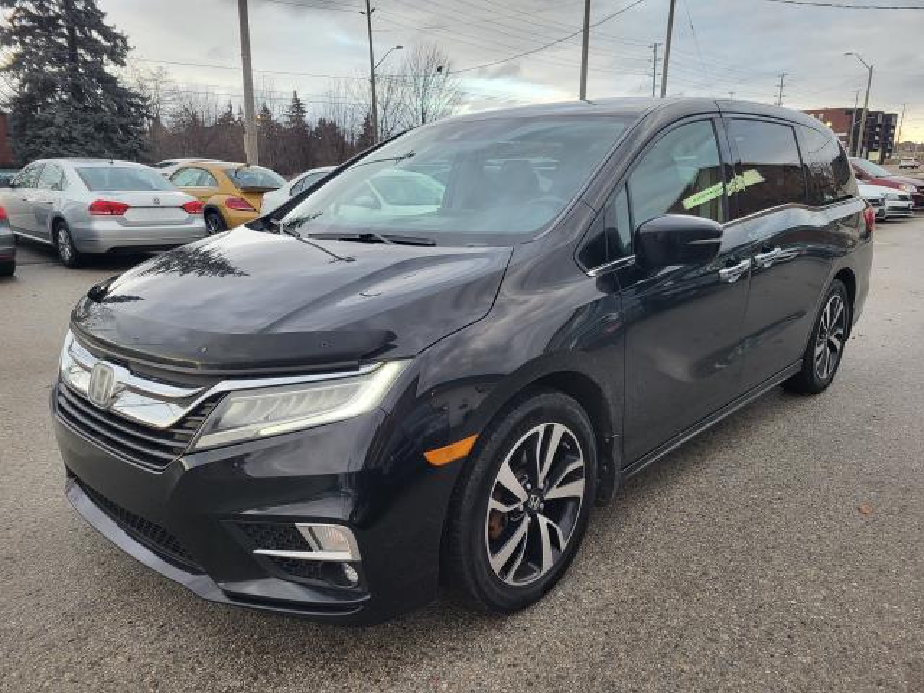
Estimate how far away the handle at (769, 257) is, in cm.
326.4
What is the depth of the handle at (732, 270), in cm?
301.4
